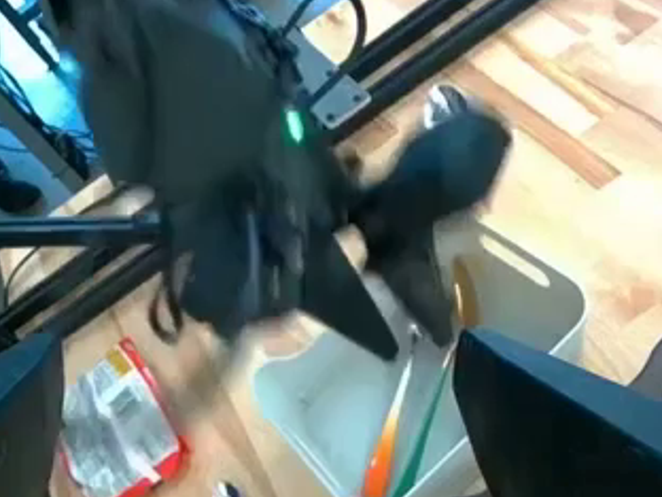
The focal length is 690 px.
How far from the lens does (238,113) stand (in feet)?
0.749

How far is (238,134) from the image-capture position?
231 millimetres

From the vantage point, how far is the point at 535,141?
23.99 inches

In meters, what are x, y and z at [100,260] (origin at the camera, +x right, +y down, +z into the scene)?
(-0.242, 0.012, 0.697)

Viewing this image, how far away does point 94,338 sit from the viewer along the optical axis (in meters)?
0.662

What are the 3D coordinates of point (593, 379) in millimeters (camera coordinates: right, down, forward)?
(32, 16, 92)

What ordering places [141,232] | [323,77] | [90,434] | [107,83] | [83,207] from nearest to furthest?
[107,83] → [90,434] → [141,232] → [323,77] → [83,207]

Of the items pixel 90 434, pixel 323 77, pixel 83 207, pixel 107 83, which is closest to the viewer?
pixel 107 83

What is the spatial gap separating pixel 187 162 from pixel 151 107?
22mm

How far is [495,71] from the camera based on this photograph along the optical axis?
66.9 centimetres

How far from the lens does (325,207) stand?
0.306m

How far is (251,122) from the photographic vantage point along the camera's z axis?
0.230 metres

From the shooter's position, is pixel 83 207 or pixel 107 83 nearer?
pixel 107 83

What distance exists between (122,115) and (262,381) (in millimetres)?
279

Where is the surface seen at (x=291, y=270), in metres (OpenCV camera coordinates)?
(-0.016, 0.008, 0.269)

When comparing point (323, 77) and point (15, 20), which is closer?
point (323, 77)

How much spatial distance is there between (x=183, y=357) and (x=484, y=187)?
1.322 feet

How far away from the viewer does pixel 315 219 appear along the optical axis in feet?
0.976

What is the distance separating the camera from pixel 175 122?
0.225 m

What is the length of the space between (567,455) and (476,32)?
2.148ft

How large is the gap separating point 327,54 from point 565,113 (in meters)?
0.260

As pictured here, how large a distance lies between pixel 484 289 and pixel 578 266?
0.070 metres

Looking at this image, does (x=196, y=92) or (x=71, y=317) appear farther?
(x=71, y=317)
